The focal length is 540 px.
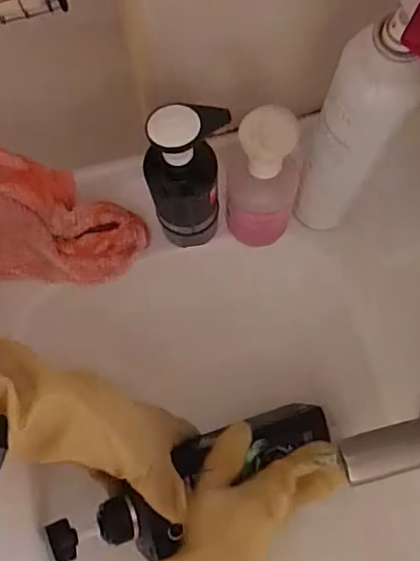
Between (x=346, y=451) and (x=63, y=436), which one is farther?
(x=63, y=436)

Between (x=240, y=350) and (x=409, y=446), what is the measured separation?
0.239m

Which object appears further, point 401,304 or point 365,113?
point 401,304

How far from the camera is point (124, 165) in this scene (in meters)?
0.490

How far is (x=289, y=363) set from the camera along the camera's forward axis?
535mm

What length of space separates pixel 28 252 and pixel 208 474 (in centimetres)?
23.7

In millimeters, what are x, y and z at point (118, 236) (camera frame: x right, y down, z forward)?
(-77, -37, 466)

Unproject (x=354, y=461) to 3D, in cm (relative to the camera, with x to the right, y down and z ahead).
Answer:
(9.0, 11.2, 32.8)

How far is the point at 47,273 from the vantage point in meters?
0.484

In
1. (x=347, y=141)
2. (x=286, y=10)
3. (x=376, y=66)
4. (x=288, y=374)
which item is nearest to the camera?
(x=376, y=66)

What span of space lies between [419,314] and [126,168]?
0.296 meters

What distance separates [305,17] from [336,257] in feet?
0.676

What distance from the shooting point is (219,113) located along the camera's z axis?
32.5cm

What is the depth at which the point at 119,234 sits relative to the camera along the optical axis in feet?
1.524

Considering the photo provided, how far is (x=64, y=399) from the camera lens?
0.384m

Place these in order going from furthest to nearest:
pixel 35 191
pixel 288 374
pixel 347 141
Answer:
pixel 288 374, pixel 35 191, pixel 347 141

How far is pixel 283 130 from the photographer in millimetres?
369

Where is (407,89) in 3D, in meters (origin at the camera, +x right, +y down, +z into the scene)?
(0.117, -0.113, 0.311)

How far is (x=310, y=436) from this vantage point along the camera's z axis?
492mm

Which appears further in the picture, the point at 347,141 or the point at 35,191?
the point at 35,191

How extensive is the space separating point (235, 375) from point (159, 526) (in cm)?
16.3

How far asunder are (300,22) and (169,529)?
0.417 metres

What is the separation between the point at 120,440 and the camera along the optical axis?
39.7 centimetres
